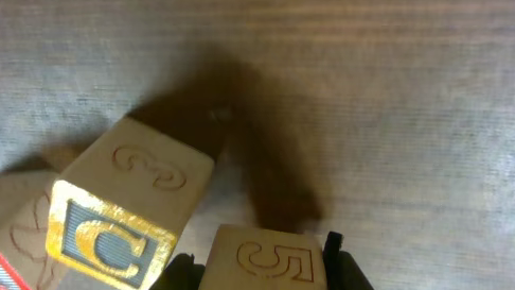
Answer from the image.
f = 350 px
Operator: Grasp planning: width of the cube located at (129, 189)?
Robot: Somewhere near 3.0 centimetres.
